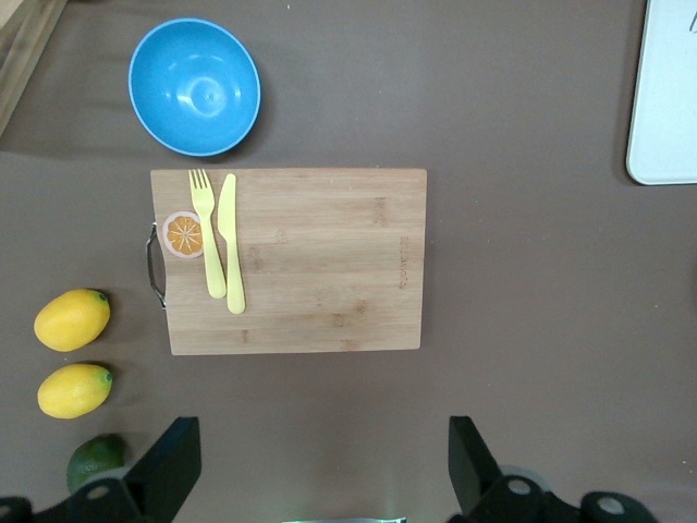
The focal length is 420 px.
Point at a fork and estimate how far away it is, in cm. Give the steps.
Location: (202, 191)
Edges: (198, 169), (219, 297)
Apparent span = √((219 - 198)² + (297 - 169)²) = 130 px
Physical span ≈ 15.6 cm
Distance from the camera = focal length × physical span / apparent span = 420 × 15.6 / 130 = 50.4 cm
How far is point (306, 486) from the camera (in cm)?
62.4
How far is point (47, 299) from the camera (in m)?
0.532
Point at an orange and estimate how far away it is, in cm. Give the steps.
Location: (182, 239)
Edges: (182, 211), (182, 257)
Apparent span = 257 - 211 = 46 px
Physical span ≈ 5.5 cm
Distance from the camera = focal length × physical span / apparent span = 420 × 5.5 / 46 = 50.2 cm
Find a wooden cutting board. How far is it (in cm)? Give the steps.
Location: (330, 239)
Edges: (164, 262), (423, 262)
Apparent span = 423 - 164 = 259 px
Physical span ≈ 32.0 cm
Distance from the camera = focal length × physical span / apparent span = 420 × 32.0 / 259 = 51.9 cm
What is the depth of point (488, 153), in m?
0.525
